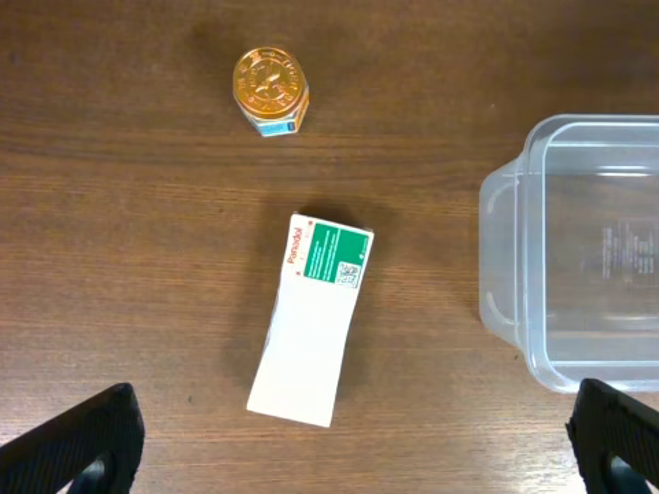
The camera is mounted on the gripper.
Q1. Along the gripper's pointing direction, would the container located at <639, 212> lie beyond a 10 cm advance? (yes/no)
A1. Yes.

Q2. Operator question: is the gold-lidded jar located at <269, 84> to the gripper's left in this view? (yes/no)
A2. Yes.

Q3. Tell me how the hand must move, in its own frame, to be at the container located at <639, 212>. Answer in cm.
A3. Right 19.9 cm, down 4.4 cm and forward 22.7 cm.

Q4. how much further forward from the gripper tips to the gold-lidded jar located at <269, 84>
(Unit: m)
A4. 0.190 m.

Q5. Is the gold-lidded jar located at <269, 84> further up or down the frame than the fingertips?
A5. Up.

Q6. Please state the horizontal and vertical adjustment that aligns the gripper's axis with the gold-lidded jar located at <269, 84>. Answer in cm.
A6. Left 5.1 cm and up 4.5 cm.

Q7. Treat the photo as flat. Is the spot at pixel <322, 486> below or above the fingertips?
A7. Below.

